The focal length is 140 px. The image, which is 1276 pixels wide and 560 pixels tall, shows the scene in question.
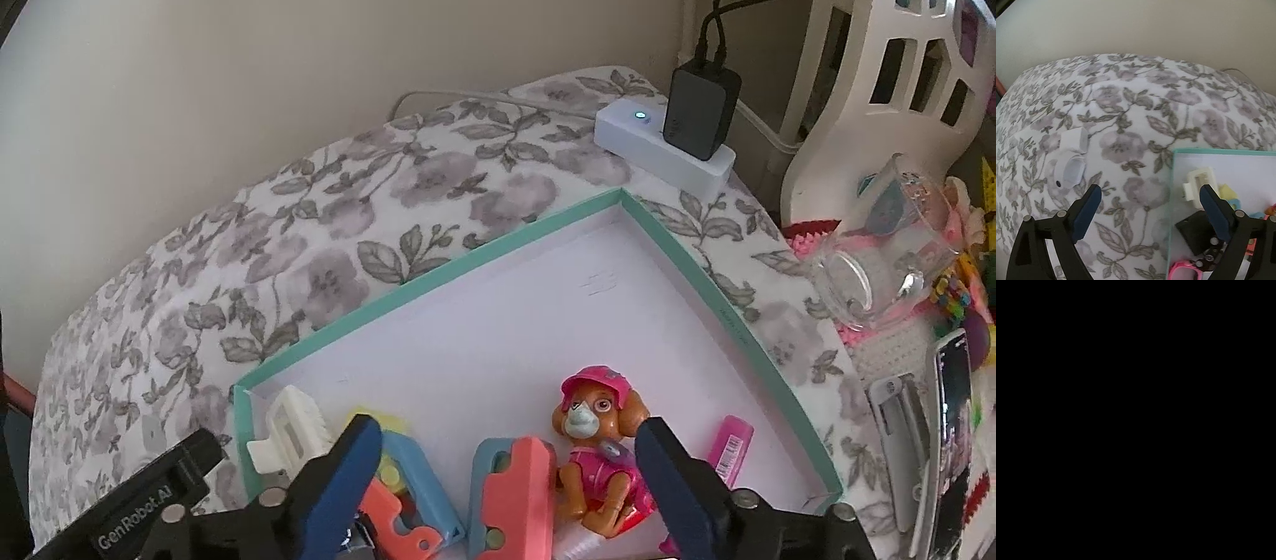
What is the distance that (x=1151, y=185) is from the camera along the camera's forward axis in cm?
18.4

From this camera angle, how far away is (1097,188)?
101mm

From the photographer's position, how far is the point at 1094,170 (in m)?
0.205

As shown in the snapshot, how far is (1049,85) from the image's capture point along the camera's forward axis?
0.344 m

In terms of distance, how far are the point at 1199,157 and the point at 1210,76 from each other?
0.229 meters

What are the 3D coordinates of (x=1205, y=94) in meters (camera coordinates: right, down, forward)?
(0.147, -0.102, 0.252)

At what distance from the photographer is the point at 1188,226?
12.5 cm

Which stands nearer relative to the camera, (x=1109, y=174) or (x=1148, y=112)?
(x=1109, y=174)

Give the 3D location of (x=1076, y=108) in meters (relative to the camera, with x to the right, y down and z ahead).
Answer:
(-0.126, -0.066, 0.262)

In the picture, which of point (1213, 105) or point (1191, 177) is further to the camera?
point (1213, 105)

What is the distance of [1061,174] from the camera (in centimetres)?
16.1

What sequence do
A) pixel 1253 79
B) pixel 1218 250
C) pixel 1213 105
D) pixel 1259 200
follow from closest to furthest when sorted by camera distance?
pixel 1218 250, pixel 1259 200, pixel 1213 105, pixel 1253 79

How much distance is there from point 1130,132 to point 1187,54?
0.301 metres

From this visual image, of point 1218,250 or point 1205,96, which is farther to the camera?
point 1205,96

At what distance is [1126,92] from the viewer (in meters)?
0.270

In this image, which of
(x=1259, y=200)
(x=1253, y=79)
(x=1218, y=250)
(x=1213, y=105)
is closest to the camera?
(x=1218, y=250)

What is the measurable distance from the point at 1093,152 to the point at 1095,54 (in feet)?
1.185

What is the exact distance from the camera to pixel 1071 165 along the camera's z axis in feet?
0.575

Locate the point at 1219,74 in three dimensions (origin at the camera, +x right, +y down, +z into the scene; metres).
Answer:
(0.218, -0.183, 0.283)

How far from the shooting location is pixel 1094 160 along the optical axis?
21.2 centimetres

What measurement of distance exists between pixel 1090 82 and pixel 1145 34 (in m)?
0.212

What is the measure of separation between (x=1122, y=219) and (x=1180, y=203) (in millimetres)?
85

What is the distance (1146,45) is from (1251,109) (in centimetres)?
34.0
